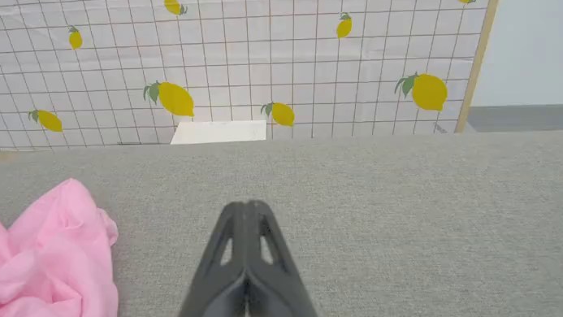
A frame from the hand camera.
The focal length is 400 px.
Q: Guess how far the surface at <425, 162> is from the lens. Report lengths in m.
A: Approx. 0.41 m.
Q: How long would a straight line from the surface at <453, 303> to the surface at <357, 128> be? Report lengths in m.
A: Approx. 0.75 m.
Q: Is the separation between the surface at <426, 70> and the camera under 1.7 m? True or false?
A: True.
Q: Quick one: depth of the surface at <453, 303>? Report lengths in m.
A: Approx. 0.26 m.
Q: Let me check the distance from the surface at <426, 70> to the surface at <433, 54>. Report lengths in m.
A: Approx. 0.04 m.
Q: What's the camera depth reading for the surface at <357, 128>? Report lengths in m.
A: Approx. 0.99 m.
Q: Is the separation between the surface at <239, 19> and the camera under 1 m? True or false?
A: True.
